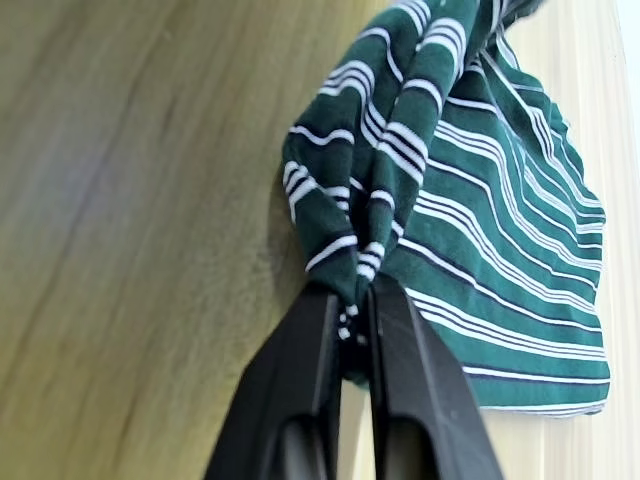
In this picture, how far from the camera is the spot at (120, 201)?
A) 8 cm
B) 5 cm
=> A
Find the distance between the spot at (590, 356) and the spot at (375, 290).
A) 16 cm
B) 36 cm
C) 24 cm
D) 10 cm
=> C
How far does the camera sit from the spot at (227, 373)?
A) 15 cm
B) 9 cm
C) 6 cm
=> B
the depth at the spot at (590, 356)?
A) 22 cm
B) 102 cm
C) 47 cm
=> A
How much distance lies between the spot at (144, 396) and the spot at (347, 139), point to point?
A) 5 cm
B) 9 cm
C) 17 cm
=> B
